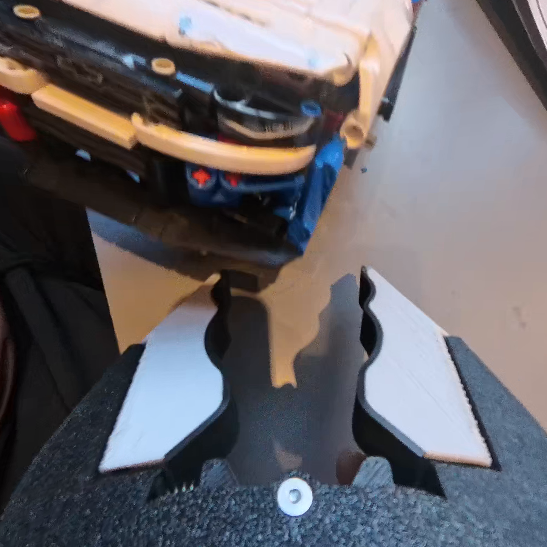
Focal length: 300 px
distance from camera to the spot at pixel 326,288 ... 16.3 cm
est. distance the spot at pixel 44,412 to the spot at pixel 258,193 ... 22.5 cm
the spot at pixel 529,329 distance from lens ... 15.9 cm
